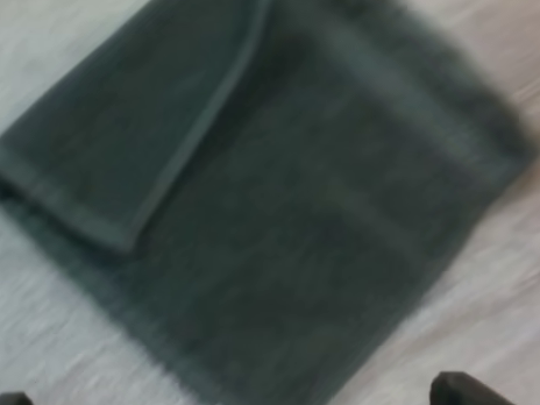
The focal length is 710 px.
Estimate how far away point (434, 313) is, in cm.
34.6
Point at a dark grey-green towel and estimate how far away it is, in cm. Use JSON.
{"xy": [265, 165], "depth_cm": 35.0}
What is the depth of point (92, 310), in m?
0.30
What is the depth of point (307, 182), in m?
0.35
